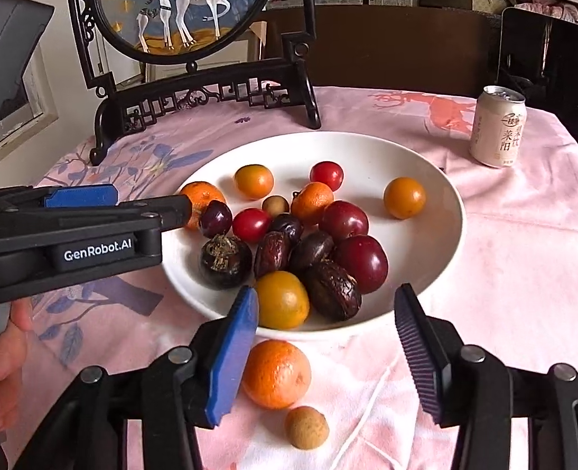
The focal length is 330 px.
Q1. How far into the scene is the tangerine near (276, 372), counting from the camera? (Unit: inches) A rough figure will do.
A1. 6 inches or so.

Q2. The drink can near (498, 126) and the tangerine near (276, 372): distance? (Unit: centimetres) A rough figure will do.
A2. approx 33 centimetres

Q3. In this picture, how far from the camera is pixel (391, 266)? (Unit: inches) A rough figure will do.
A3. Looks like 9 inches.

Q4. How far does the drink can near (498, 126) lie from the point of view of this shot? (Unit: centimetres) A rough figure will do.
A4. 29 centimetres or so.

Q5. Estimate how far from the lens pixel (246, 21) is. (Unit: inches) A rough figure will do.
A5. I'd estimate 16 inches.

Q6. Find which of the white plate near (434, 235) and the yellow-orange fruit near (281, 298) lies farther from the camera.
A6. The more distant is the white plate.

